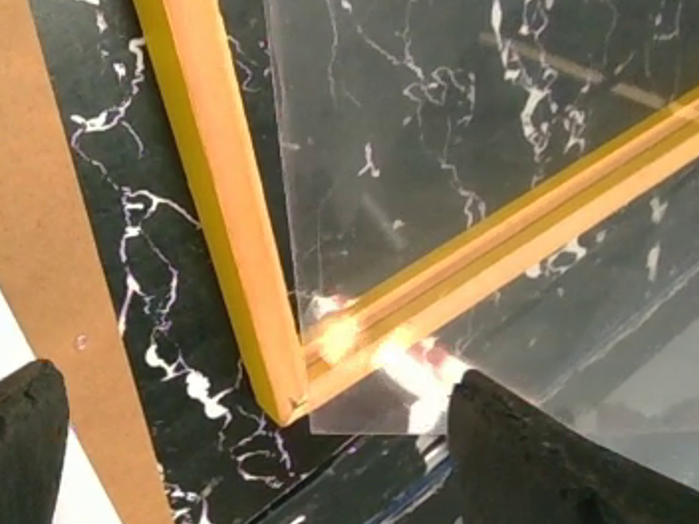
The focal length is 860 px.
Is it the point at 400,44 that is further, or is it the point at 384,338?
the point at 384,338

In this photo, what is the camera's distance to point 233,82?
9.15 inches

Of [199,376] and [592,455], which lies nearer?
[592,455]

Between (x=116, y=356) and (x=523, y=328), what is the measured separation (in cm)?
22.4

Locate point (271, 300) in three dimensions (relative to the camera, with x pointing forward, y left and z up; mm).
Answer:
(283, 26, -13)

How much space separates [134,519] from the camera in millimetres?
316

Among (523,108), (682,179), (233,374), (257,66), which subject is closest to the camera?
(257,66)

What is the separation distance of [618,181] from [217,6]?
0.224 m

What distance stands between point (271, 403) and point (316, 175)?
0.085m

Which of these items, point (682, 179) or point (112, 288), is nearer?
point (112, 288)

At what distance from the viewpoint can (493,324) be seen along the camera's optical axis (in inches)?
16.19

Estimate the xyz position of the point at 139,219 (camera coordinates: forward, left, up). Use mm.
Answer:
(258, 64, 13)

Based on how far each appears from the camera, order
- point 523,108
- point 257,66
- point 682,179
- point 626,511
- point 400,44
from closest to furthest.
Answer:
point 626,511
point 257,66
point 400,44
point 523,108
point 682,179

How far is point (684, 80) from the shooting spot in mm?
409

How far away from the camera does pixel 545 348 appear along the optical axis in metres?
0.455

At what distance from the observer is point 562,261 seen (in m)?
0.423

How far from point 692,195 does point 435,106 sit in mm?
217

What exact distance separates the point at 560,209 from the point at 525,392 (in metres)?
0.128

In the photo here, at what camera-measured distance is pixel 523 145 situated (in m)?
0.358

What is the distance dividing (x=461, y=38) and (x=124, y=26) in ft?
0.423

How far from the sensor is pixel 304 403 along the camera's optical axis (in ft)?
1.044

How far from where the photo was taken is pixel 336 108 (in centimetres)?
28.6

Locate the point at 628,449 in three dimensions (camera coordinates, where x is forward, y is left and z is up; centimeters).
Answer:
(59.4, -18.6, -12.7)
